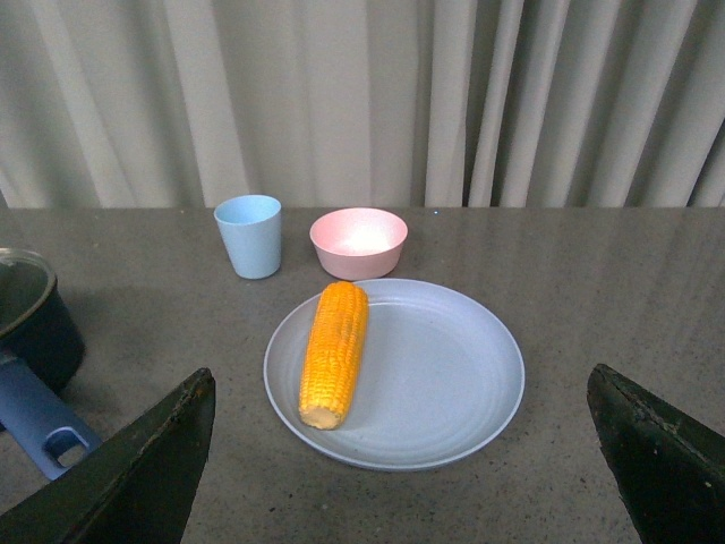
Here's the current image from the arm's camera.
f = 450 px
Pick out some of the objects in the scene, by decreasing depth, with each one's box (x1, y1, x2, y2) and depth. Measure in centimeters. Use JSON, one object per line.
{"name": "gray curtain", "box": [0, 0, 725, 207], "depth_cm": 63.0}
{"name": "pink bowl", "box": [310, 207, 408, 281], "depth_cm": 60.3}
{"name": "light blue cup", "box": [214, 195, 282, 279], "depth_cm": 49.9}
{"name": "white plate", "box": [264, 279, 524, 470], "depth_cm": 40.7}
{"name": "dark blue pot", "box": [0, 248, 85, 393], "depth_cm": 37.6}
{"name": "yellow corn cob", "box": [299, 281, 368, 430], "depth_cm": 36.1}

